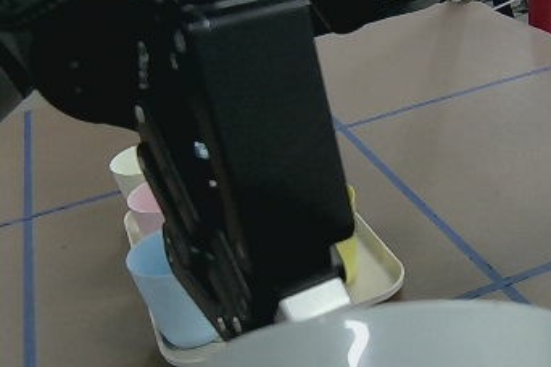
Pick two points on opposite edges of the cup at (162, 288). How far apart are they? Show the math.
Actual span ≈ 9.8 cm
Edges: (138, 243), (194, 346)
Span in pixels = sqrt((194 - 138)^2 + (346 - 243)^2) = 117 px
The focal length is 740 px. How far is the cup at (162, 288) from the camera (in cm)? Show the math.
Depth = focal length * actual span / span in pixels = 740 * 9.8 / 117 = 62.0 cm
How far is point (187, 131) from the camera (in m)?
0.203
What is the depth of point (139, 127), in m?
0.243
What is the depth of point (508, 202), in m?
0.764
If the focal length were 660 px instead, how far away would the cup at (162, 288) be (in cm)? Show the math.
Depth = focal length * actual span / span in pixels = 660 * 9.8 / 117 = 55.3 cm
